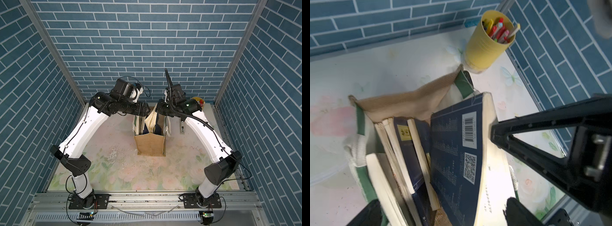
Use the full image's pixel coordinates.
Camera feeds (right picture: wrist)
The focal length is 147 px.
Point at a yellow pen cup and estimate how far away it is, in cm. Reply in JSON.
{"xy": [485, 45], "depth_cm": 42.3}
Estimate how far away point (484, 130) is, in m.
0.140
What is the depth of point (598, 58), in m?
0.439
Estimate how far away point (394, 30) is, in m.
0.481
